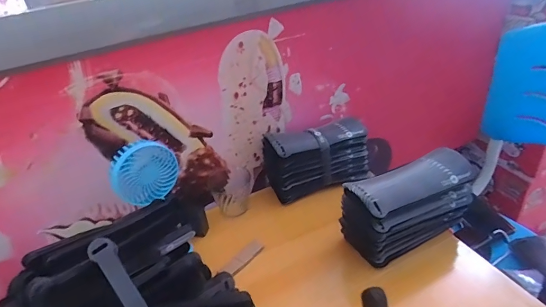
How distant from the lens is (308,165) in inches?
29.04

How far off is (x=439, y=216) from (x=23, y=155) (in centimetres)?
70.0

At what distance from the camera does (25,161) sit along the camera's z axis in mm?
584

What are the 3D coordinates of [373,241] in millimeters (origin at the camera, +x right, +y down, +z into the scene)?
(156, 136, 556)

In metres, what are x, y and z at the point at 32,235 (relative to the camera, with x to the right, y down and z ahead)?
(-0.432, 0.147, 0.644)

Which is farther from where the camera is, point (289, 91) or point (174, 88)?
point (289, 91)

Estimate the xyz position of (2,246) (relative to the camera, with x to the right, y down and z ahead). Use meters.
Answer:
(-0.473, 0.163, 0.626)

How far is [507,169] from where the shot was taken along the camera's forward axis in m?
1.31

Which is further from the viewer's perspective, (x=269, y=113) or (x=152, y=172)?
(x=269, y=113)

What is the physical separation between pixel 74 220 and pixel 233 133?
1.115ft

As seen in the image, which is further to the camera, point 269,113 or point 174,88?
point 269,113

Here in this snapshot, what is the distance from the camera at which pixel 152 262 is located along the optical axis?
46.4 cm

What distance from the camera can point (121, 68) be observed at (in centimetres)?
59.8

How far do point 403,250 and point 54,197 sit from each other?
0.61 metres

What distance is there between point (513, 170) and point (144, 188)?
1288mm

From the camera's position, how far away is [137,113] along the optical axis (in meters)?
0.64

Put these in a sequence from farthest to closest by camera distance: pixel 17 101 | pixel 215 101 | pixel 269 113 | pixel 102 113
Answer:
1. pixel 269 113
2. pixel 215 101
3. pixel 102 113
4. pixel 17 101

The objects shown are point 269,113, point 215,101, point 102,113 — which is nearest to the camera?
point 102,113

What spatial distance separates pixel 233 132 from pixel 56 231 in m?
0.38

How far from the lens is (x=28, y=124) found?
56.6 cm

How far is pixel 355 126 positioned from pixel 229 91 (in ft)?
0.92

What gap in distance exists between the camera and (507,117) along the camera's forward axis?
0.98m

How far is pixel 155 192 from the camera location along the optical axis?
59.3 cm
